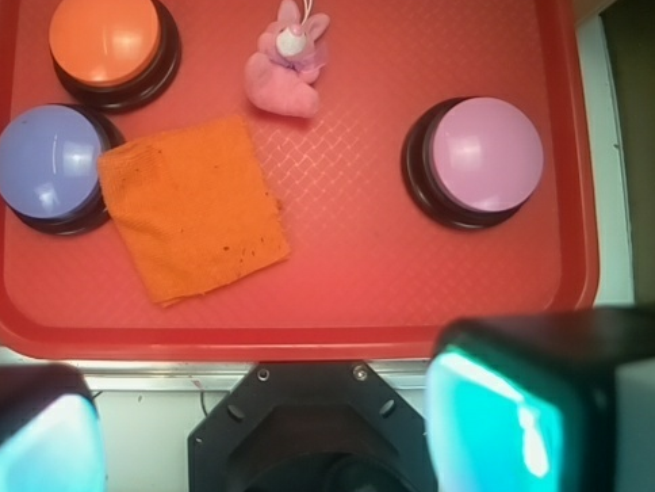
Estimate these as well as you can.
Question: Work out how far the orange cloth at (195, 206) is from point (22, 166). Give it in inches. Digits only.
Answer: 4.2

Question: Find a purple button. Give the pixel, then the depth in inches.
Answer: (46, 160), 9.4 inches

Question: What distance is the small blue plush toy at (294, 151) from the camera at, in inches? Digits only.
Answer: not in view

